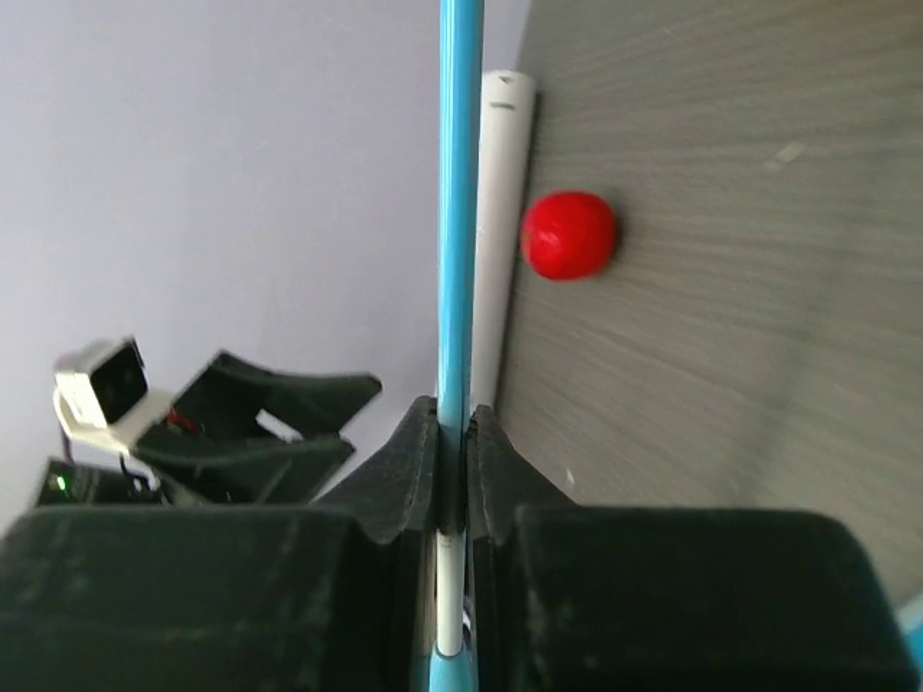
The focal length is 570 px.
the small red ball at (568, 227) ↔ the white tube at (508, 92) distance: 9.1 in
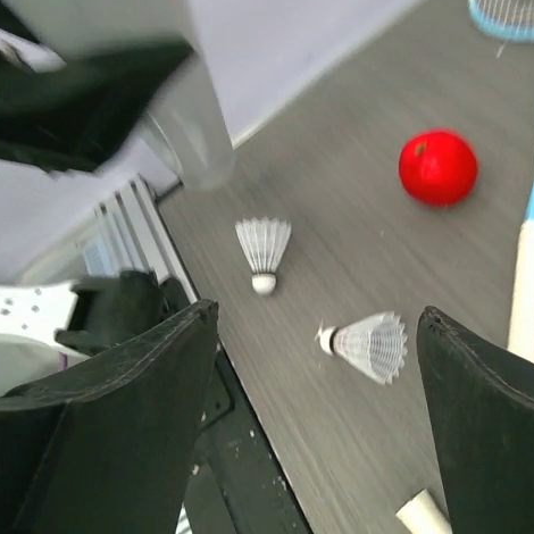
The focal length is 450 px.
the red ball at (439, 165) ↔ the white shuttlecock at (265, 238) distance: 7.8 in
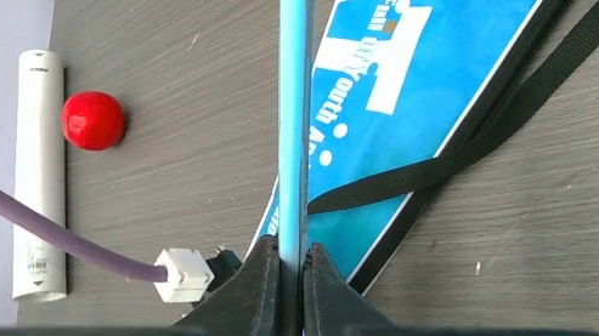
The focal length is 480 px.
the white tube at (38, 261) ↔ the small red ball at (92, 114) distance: 8.4 in
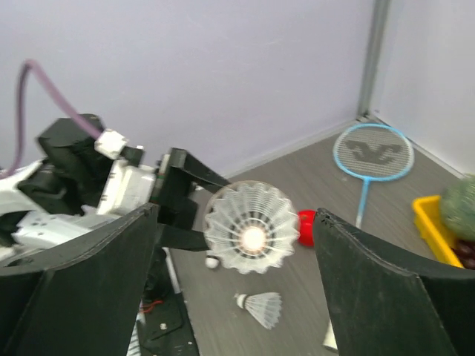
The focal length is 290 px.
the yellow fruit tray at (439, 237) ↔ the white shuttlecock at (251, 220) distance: 19.0 in
